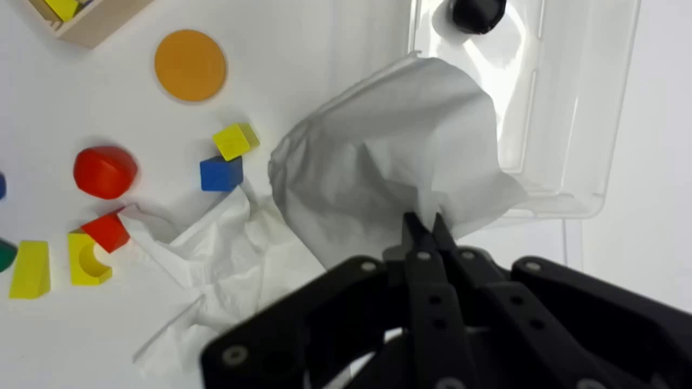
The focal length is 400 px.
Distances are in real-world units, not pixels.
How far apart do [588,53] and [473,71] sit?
0.114m

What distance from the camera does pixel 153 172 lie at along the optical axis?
0.448 meters

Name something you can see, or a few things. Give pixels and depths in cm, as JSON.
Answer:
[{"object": "wipe", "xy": [373, 157], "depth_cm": 16.1}]

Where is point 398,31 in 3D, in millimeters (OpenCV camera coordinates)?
(54, -179, 434)

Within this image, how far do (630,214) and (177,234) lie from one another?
554 mm

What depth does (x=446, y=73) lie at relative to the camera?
16.8 centimetres

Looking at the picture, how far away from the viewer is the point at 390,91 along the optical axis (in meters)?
0.169

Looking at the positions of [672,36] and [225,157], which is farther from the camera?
[672,36]

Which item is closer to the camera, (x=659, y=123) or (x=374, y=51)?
(x=374, y=51)

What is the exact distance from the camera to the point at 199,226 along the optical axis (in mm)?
409

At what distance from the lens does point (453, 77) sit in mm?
168

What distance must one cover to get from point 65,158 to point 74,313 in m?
0.186

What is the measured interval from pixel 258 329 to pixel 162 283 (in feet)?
1.434

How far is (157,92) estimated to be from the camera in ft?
1.414

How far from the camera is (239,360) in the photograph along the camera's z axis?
3.31 inches

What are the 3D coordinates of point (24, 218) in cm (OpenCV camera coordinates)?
(-36.7, 2.6, 44.9)

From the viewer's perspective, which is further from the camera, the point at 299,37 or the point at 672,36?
the point at 672,36

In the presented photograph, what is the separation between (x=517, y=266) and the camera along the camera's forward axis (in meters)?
0.122
